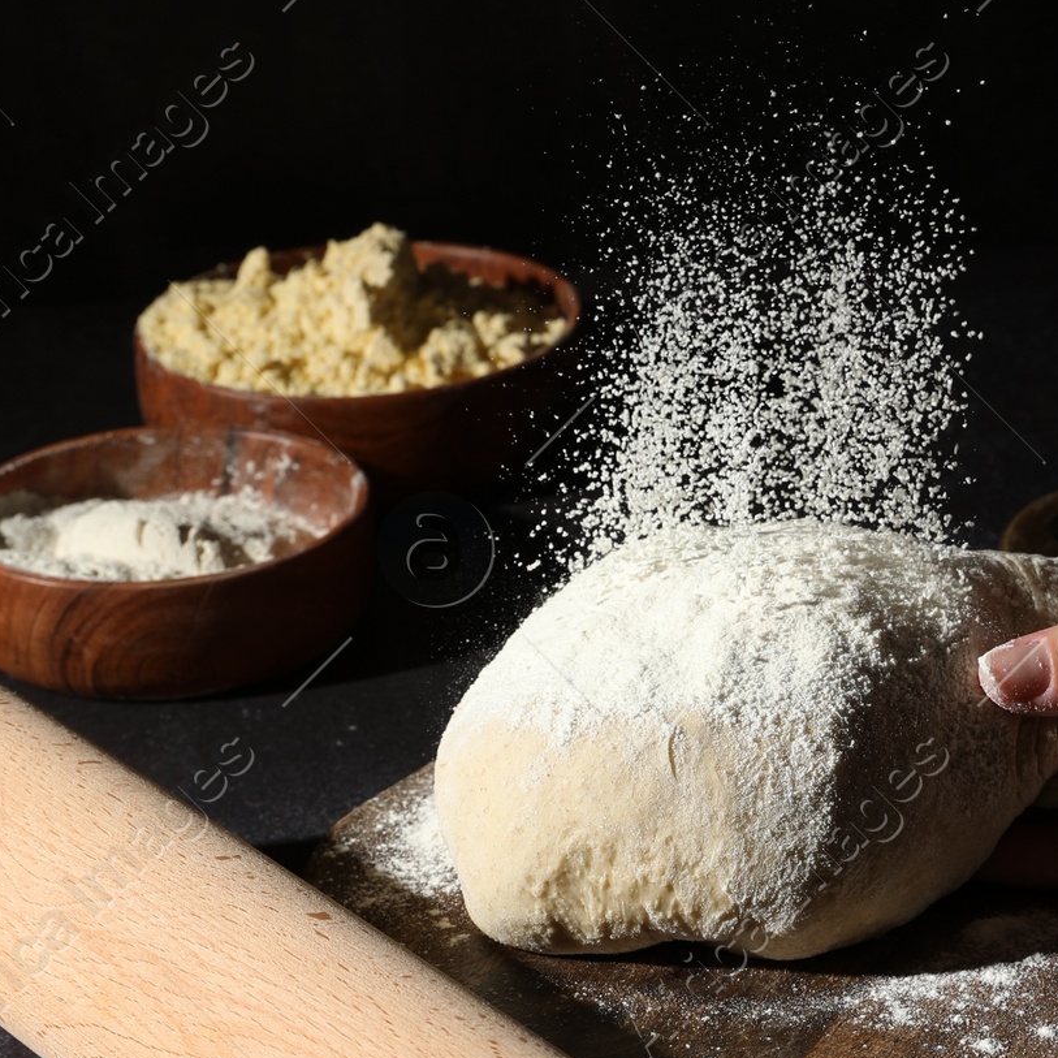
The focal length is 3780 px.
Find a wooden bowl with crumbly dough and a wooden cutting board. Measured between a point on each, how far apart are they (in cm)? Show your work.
Wooden bowl with crumbly dough: at (411, 415), depth: about 103.1 cm
Wooden cutting board: at (927, 984), depth: about 81.3 cm
Offset across the image: about 17.2 cm
Depth offset = 103.1 - 81.3 = 21.8 cm
Straight-line distance = sqrt(offset across the image^2 + depth offset^2) = sqrt(17.2^2 + 21.8^2) = 27.8 cm
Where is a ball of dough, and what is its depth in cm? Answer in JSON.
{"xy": [773, 743], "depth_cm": 81.4}
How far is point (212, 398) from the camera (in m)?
1.023
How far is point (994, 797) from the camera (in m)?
0.828
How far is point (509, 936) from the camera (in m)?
0.819
